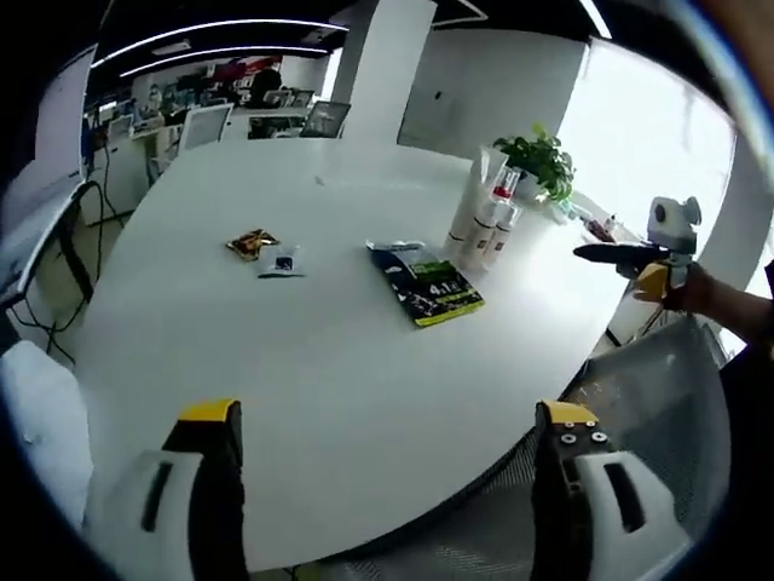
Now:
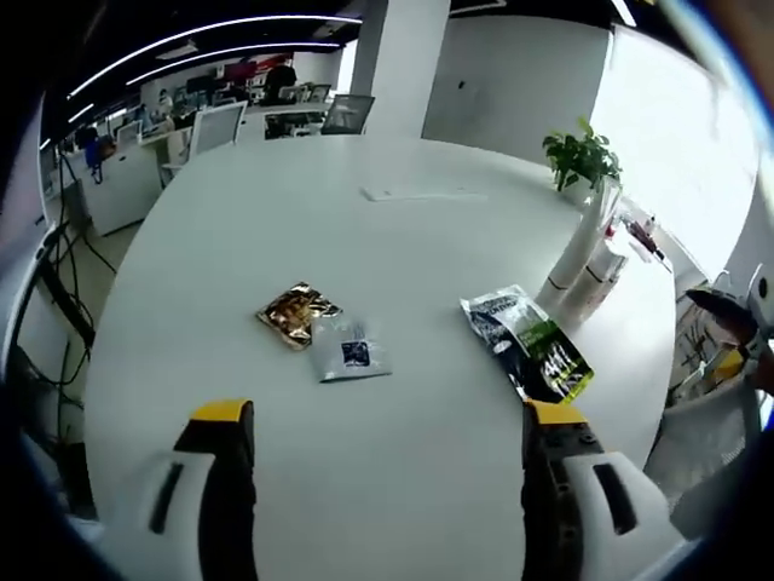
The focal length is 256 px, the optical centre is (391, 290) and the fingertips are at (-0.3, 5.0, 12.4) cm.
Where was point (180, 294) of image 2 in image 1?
[174, 235]
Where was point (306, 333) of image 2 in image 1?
[255, 253]
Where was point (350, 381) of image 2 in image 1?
[278, 278]
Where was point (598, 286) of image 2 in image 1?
[485, 231]
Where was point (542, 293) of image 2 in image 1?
[445, 246]
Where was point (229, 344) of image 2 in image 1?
[204, 259]
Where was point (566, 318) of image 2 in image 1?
[465, 264]
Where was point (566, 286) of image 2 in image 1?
[462, 237]
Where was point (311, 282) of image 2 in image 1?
[265, 228]
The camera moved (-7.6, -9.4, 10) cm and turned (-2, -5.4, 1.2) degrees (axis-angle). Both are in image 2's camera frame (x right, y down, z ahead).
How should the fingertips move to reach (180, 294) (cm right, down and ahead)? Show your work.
Same point in image 1: (174, 235)
Lens distortion: too large to triangulate
Estimated depth ≈ 21.4 cm
Right of the camera ≈ -23.6 cm
Down from the camera ≈ 0.4 cm
Offset = (right, down, depth) − fingertips = (-23.6, 0.4, 21.4) − (-0.3, 5.0, 12.4) = (-23.3, -4.6, 9.0) cm
Between the fingers? no
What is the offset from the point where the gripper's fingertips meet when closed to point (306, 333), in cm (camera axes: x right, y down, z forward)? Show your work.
Same point in image 1: (255, 253)
Lens distortion: too large to triangulate
Estimated depth ≈ 21.4 cm
Right of the camera ≈ -7.5 cm
Down from the camera ≈ 3.7 cm
Offset = (right, down, depth) − fingertips = (-7.5, 3.7, 21.4) − (-0.3, 5.0, 12.4) = (-7.2, -1.3, 9.0) cm
Between the fingers? no
